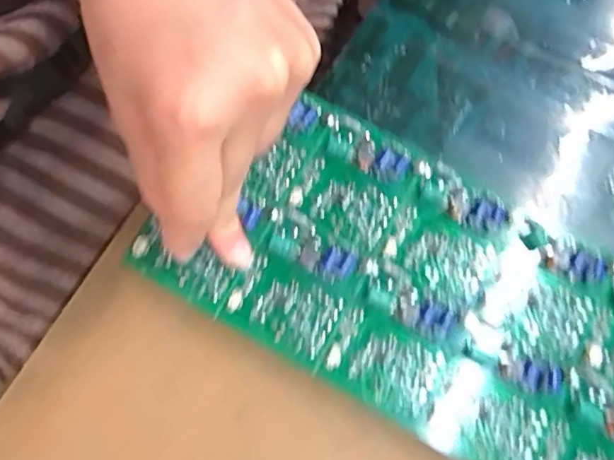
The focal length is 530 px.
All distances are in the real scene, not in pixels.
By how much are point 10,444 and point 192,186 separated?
0.138 m

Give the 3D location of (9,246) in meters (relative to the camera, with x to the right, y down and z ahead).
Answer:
(-0.145, 0.008, 0.256)

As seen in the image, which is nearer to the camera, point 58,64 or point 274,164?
point 274,164

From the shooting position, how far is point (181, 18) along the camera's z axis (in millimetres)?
153

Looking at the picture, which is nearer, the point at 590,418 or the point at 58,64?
the point at 590,418

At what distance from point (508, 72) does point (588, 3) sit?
6.7 cm

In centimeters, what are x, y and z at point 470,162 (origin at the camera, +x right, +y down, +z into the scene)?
(7.8, -3.2, 25.8)

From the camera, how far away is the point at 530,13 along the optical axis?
0.287 meters

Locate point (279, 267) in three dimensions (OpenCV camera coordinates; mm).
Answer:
(-12, 16, 224)

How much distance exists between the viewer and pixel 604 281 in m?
0.231

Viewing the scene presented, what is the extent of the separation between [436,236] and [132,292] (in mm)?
134

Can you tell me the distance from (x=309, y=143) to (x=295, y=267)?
0.190 ft

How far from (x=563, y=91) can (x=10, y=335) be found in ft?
1.080

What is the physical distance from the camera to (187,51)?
5.96 inches

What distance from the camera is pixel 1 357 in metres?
0.338

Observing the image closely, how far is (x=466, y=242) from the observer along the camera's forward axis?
0.231 m

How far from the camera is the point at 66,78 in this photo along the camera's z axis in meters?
0.268

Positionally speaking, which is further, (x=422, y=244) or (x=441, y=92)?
(x=441, y=92)

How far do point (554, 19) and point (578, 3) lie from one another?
0.73 inches

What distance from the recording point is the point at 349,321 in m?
0.220

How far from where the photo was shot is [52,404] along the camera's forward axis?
217 mm
